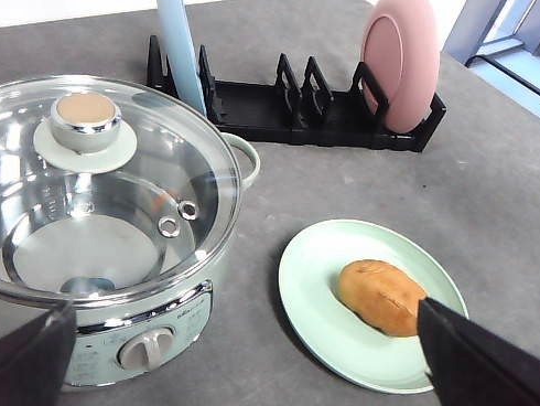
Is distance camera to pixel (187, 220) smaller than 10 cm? No
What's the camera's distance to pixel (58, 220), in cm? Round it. 46
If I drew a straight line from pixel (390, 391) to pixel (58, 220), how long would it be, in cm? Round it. 34
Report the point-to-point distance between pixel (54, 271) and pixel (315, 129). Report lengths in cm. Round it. 40
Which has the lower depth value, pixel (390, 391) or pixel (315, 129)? pixel (390, 391)
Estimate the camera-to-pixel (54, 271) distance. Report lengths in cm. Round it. 43
